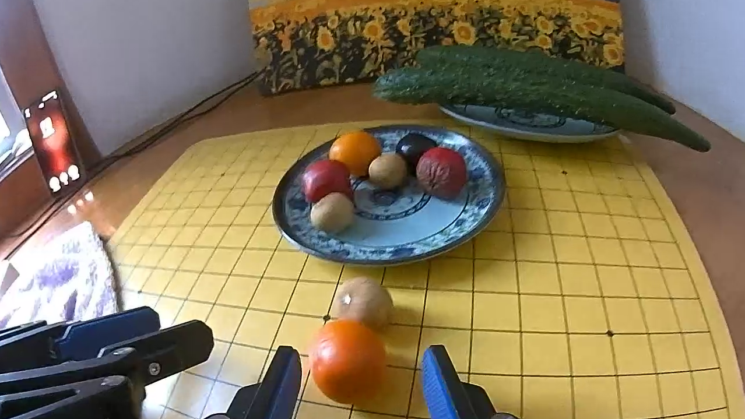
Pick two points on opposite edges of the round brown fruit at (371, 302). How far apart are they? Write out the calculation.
True size ≈ 2.6 cm
Opposite edges: (336, 294), (392, 308)
Apparent size = √((392 − 336)² + (308 − 294)²) = 58 px
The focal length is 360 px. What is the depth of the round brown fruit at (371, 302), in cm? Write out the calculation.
Depth = focal length × true size / apparent size = 360 × 2.6 / 58 = 16.1 cm
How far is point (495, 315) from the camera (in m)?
0.164
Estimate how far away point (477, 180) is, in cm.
22.6
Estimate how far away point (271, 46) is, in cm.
40.9
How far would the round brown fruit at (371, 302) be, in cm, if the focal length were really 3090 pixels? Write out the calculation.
Depth = focal length × true size / apparent size = 3090 × 2.6 / 58 = 138.5 cm
